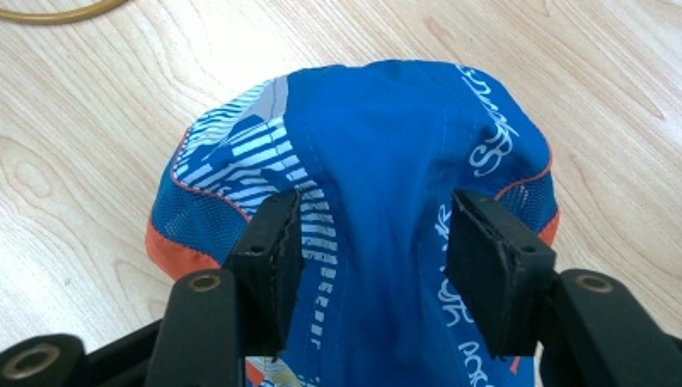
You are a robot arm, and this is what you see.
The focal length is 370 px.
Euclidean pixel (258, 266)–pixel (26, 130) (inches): 8.4
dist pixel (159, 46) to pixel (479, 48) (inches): 7.4
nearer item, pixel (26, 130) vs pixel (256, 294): pixel (256, 294)
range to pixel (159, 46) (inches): 8.4
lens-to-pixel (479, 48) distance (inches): 8.6
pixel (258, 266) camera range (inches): 2.8
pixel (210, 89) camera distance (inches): 8.3
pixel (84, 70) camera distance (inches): 8.3
